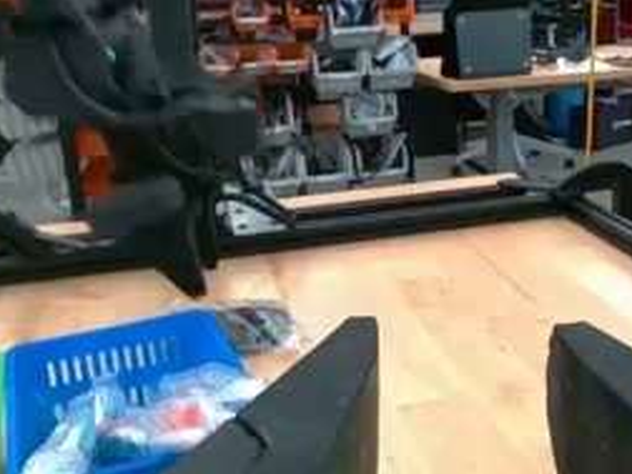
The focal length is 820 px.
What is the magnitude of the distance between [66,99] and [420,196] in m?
0.420

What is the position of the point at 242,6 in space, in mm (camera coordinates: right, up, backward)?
(-196, 625, -2226)

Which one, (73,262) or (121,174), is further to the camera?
(73,262)

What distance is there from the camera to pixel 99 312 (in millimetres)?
640

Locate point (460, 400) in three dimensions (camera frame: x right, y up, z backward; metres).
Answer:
(0.085, -0.095, -0.477)

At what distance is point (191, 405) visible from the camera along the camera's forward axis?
414 millimetres

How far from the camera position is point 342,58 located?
7.292ft

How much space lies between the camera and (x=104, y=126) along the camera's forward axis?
0.477m

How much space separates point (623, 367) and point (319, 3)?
2251 millimetres

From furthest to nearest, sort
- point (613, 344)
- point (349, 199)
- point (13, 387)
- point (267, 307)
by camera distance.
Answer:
point (349, 199)
point (267, 307)
point (13, 387)
point (613, 344)

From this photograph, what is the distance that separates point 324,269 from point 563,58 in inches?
65.20

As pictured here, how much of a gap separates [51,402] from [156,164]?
14.9 cm

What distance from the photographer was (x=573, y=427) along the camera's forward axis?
9.3cm

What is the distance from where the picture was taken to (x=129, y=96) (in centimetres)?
48.7

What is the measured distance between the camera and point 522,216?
781 millimetres

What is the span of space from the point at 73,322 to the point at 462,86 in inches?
59.09

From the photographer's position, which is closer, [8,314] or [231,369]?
[231,369]

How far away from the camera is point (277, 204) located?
75.5 cm

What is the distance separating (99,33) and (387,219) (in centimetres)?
35.7

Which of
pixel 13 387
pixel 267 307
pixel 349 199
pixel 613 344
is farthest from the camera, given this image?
pixel 349 199

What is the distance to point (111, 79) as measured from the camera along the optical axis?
1.552 ft

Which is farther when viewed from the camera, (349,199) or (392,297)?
(349,199)

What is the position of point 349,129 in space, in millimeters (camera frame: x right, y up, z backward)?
(100, 307, -2333)
